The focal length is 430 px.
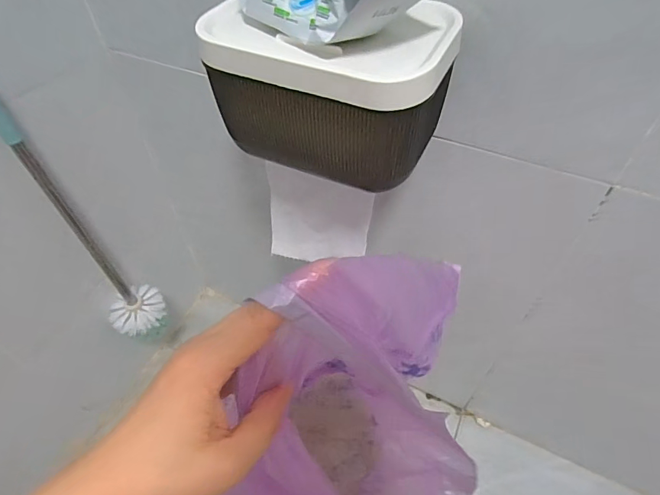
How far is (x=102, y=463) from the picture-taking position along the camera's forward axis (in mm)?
195

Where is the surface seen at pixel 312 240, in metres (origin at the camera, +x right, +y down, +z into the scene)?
(-0.020, -0.009, 0.497)

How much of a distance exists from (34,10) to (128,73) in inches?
5.13

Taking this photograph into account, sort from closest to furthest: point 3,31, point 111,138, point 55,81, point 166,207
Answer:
point 3,31, point 55,81, point 111,138, point 166,207

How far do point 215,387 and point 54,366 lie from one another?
22.51 inches

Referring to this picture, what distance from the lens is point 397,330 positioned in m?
0.29

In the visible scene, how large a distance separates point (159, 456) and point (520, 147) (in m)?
0.36

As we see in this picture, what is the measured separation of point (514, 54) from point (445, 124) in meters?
0.08

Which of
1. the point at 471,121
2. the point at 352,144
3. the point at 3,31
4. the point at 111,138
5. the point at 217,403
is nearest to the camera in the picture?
the point at 217,403

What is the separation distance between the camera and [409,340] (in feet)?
1.07

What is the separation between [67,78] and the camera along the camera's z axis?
1.684 ft

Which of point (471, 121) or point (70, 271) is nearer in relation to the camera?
point (471, 121)

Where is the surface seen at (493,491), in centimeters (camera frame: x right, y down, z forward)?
(28.4, 42.2, 75.5)

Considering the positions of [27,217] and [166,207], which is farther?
[166,207]

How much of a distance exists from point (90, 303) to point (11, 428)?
0.620 ft

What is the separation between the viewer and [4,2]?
0.42 m

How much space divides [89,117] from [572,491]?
94.9 centimetres

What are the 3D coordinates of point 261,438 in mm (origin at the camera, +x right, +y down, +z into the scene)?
(-34, 95, 215)

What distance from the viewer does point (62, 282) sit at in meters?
0.62

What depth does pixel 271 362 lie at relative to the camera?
8.88 inches

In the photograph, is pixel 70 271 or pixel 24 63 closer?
pixel 24 63

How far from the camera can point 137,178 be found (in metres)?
0.68

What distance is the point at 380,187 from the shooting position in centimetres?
34.3
